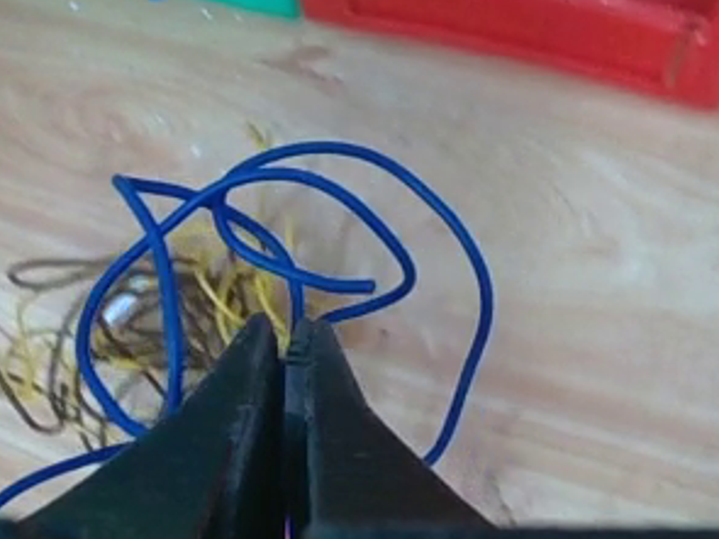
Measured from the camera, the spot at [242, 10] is 33.6 cm away.
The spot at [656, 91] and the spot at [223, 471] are 21.8 cm apart.
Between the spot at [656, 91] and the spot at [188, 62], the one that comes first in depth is the spot at [656, 91].
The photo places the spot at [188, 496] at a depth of 8.4 cm.
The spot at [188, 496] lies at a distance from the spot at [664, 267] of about 24.7 cm.
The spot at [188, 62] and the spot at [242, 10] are 2.4 cm apart.
